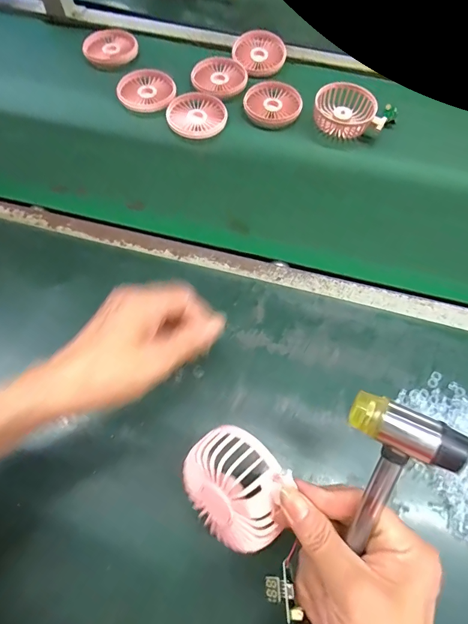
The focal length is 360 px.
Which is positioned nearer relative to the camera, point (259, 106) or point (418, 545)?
point (418, 545)

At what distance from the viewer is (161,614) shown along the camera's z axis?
29.3cm

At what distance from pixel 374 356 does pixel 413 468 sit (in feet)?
0.36

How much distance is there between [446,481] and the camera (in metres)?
0.33

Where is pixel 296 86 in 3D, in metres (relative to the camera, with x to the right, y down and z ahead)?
(0.100, -0.359, 0.569)

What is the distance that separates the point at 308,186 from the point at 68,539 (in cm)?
47.6

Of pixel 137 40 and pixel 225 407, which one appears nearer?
pixel 225 407

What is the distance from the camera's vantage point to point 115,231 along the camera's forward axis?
445mm

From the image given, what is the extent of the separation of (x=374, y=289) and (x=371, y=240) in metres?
0.09

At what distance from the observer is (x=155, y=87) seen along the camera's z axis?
1.810 ft

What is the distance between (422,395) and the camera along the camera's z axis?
36.4cm

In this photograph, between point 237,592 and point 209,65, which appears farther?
point 209,65

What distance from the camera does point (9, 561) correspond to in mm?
299

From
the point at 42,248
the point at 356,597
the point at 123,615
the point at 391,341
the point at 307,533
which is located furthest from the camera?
the point at 42,248

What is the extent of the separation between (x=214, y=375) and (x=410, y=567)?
0.22 meters

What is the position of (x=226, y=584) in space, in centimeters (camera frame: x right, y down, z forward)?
(-0.6, 23.3, 30.6)

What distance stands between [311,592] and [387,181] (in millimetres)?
462

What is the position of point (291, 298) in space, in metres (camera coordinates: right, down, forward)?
(0.065, -0.015, 0.404)

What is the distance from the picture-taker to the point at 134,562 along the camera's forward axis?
0.31 m

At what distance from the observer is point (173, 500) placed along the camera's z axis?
1.079 ft

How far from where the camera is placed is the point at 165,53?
1.963 feet

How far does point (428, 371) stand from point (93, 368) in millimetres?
328

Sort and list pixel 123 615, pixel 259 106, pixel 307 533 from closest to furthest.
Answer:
1. pixel 307 533
2. pixel 123 615
3. pixel 259 106
